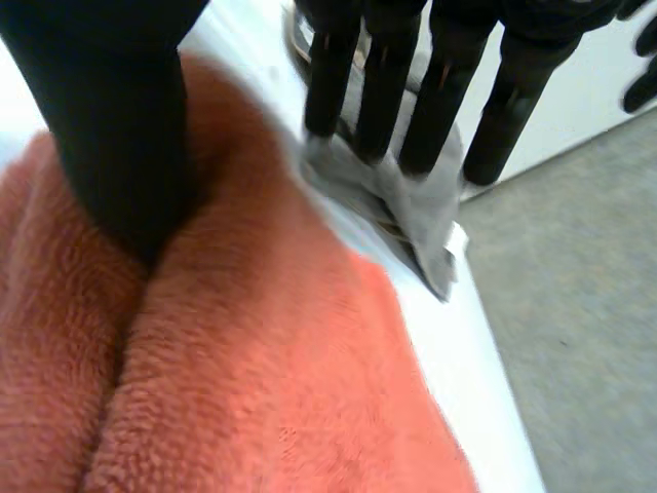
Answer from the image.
How far away does the spot at (540, 205) sit from the point where this was shot? 782 millimetres
I want the one farther from the camera, the spot at (440, 232) or the spot at (294, 99). the spot at (440, 232)
How far is the spot at (448, 349) from where the picture was taken? 449 millimetres
distance from camera to the spot at (209, 32)? 314 millimetres
Give me the range from the camera to the spot at (496, 445). 446 millimetres
how about the spot at (423, 219), is it farther than 220 millimetres from the camera
Answer yes or no. yes
How far from the spot at (440, 232) is the spot at (540, 205)? 436 millimetres
